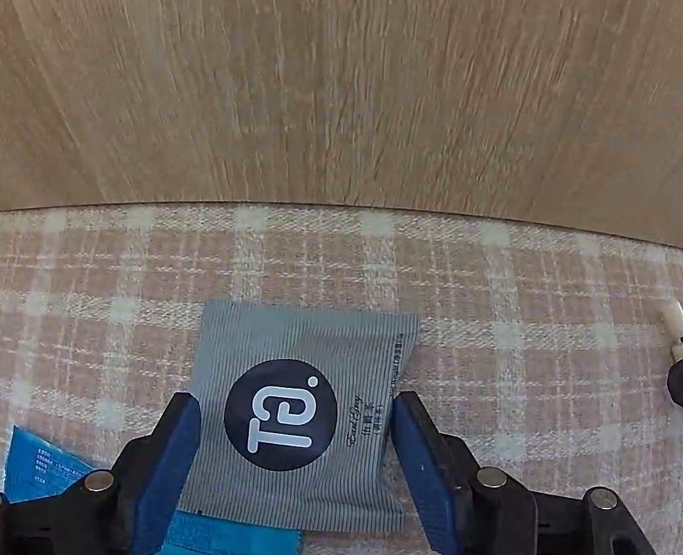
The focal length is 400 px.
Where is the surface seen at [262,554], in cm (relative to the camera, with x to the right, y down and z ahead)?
(-2.3, 9.0, 10.7)

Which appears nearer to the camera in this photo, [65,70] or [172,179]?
[65,70]

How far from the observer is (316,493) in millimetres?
115

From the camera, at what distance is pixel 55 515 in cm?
5.4

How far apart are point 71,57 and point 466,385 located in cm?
16.4

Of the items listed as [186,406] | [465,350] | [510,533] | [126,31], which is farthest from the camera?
[465,350]

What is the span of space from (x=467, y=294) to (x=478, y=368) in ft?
0.09

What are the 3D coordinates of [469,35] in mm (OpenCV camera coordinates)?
(32, -58, 82)

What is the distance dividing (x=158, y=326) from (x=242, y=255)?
0.137 ft

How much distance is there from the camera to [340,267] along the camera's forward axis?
148 mm

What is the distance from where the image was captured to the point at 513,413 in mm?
129

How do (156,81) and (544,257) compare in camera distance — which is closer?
(156,81)

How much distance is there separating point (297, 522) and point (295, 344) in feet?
0.20

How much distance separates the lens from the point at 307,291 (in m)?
0.14

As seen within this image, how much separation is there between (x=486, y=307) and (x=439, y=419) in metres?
0.04

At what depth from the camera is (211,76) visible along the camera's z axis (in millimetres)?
97

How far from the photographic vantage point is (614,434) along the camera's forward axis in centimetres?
12.3

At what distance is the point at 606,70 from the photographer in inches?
3.23

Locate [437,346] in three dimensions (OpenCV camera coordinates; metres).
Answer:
(0.034, 0.024, 0.138)

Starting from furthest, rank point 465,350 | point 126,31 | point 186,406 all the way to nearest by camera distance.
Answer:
point 465,350
point 186,406
point 126,31

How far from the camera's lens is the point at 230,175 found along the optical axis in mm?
140

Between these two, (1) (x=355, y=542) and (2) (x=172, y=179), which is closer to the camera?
(1) (x=355, y=542)

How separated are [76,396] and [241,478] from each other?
0.07 meters
